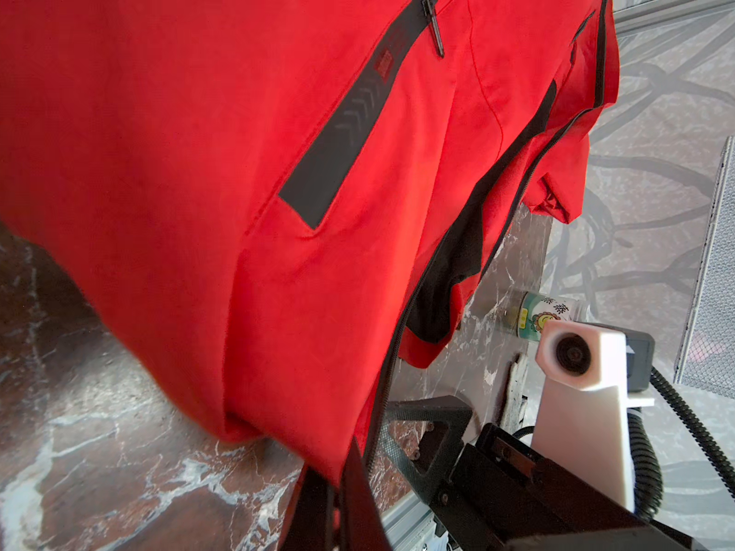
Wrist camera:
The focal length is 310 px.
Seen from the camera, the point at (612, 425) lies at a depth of 0.172 metres.
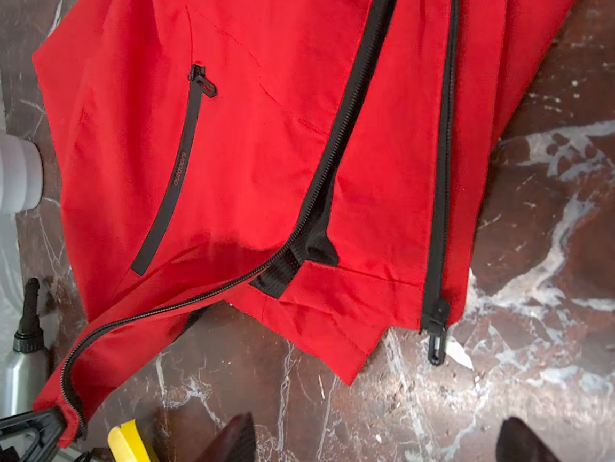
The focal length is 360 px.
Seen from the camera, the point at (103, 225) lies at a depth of 0.359 metres.
